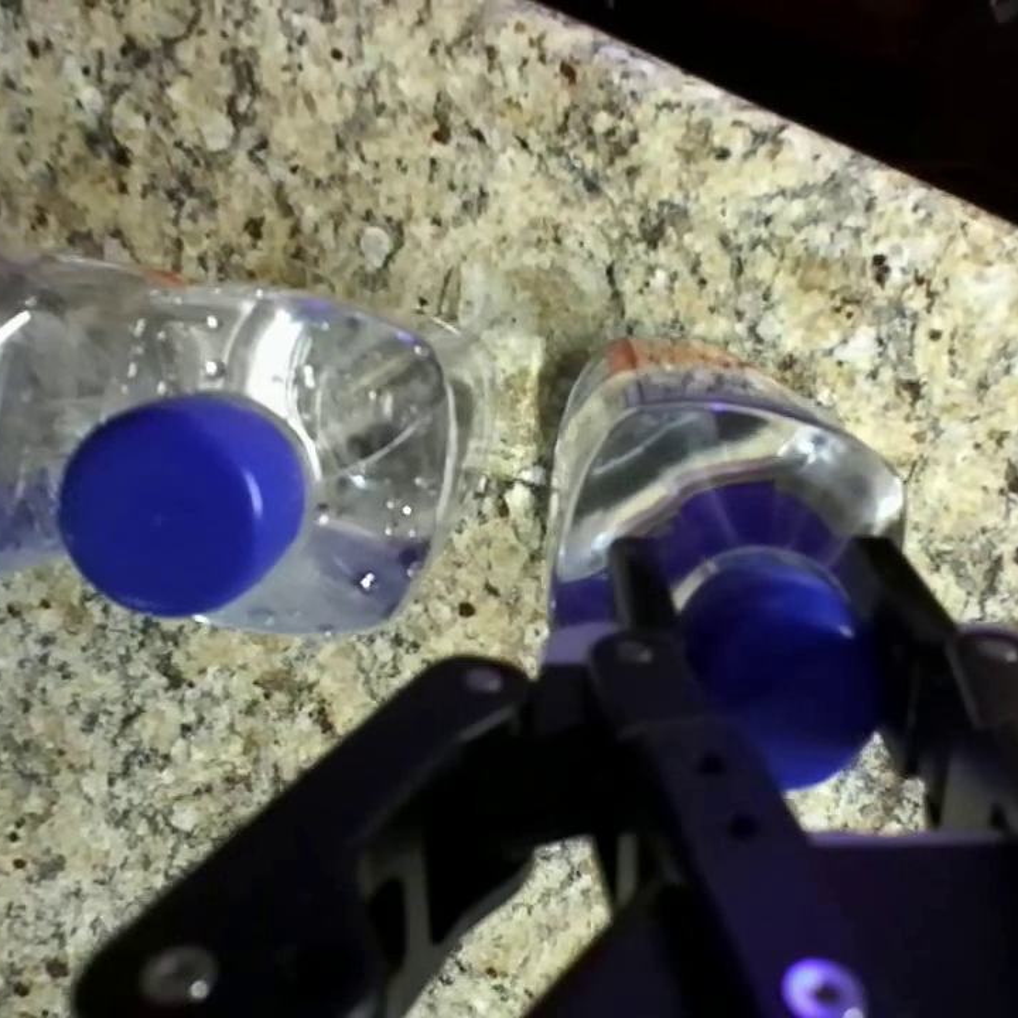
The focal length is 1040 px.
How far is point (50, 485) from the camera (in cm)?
19.0
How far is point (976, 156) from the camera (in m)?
1.04
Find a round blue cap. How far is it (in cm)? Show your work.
Pixel: (778, 659)
Opposite edges: (717, 572), (860, 749)
Apparent size = √((860 - 717)² + (749 - 572)²) = 228 px
Physical size ≈ 3.3 cm
Distance from the camera = focal length · physical size / apparent size = 1040 · 3.3 / 228 = 15.1 cm
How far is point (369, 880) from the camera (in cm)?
9.2
